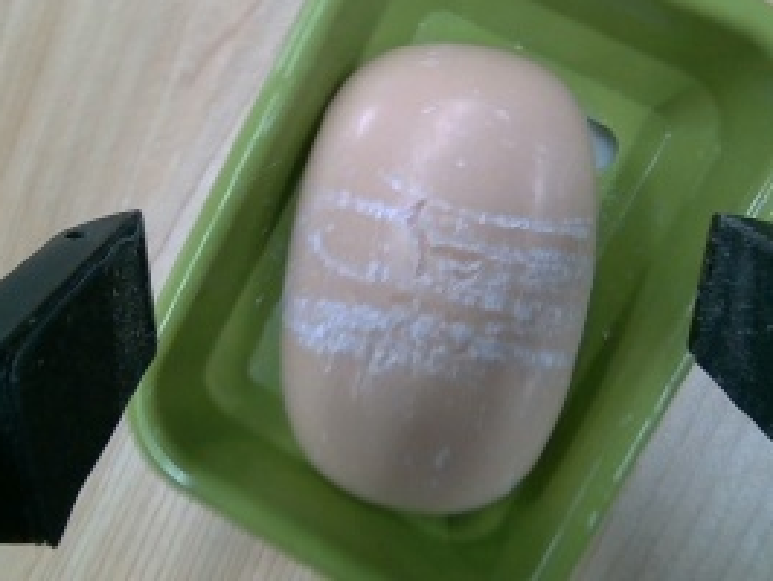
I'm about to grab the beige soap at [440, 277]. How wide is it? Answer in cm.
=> Best guess: 5.4 centimetres.
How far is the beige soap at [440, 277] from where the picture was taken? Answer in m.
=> Somewhere near 0.110 metres.
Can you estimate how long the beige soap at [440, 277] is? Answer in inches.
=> I'd guess 3.4 inches.
